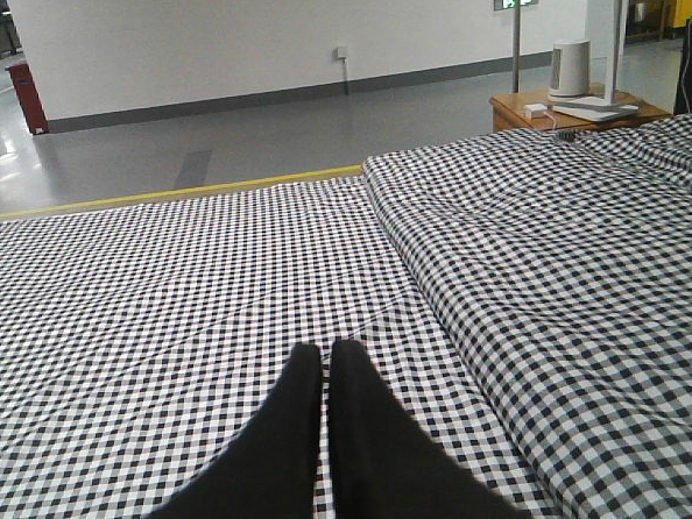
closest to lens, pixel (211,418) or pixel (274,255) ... pixel (211,418)
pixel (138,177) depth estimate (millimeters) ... 3408
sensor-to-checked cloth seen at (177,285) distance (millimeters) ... 1113
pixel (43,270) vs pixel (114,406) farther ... pixel (43,270)
